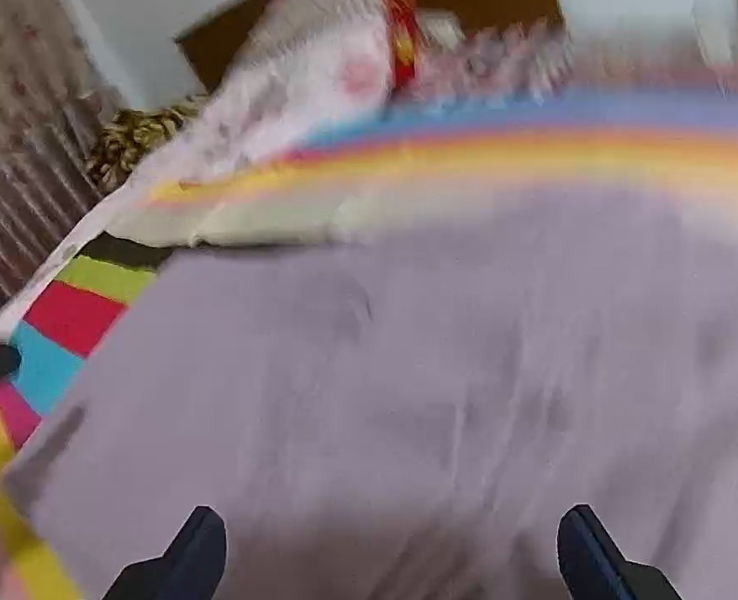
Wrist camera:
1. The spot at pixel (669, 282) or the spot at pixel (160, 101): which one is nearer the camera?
spot at pixel (669, 282)
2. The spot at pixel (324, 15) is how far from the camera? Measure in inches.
48.5
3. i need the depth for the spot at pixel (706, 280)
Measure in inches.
7.4
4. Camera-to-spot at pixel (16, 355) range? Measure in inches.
7.8
